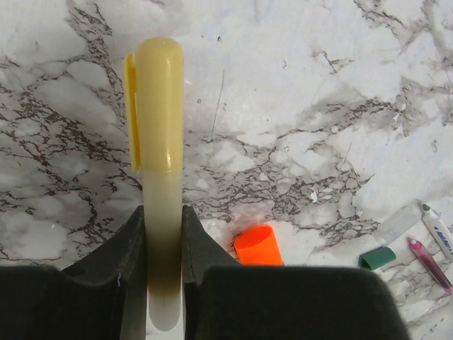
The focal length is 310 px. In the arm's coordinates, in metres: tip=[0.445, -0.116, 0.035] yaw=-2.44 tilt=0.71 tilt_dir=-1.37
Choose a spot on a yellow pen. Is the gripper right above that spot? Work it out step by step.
Yellow pen: pixel (154, 76)
Where the gripper would land: (155, 200)
Offset right in the picture ≈ -0.019 m
Offset up in the picture ≈ 0.061 m
Picture right, in the arm's axes = (cos(yaw), sin(yaw)) = (cos(-2.44), sin(-2.44)) = (-0.764, -0.645)
Picture up, in the arm's axes = (-sin(yaw), cos(yaw)) = (0.645, -0.764)
Move = offset right × picture right + offset up × picture up = -0.019 × (-0.764, -0.645) + 0.061 × (0.645, -0.764) = (0.054, -0.034) m
Target = tip + move = (0.445, -0.116) + (0.054, -0.034) = (0.499, -0.150) m
Length of the move = √(0.054² + (-0.034)²) = 0.064 m
Lined up (within 0.02 m)? 0.064 ≥ 0.02, so no
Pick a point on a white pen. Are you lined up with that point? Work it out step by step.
White pen: pixel (431, 219)
Where the gripper would land: (155, 200)
Offset right in the picture ≈ 0.251 m
Offset up in the picture ≈ -0.051 m
Picture right, in the arm's axes = (cos(yaw), sin(yaw)) = (cos(-2.44), sin(-2.44)) = (-0.764, -0.645)
Picture up, in the arm's axes = (-sin(yaw), cos(yaw)) = (0.645, -0.764)
Move = offset right × picture right + offset up × picture up = 0.251 × (-0.764, -0.645) + (-0.051) × (0.645, -0.764) = (-0.225, -0.123) m
Target = tip + move = (0.445, -0.116) + (-0.225, -0.123) = (0.220, -0.239) m
Length of the move = √((-0.225)² + (-0.123)²) = 0.256 m
Lined up (within 0.02 m)? 0.256 ≥ 0.02, so no
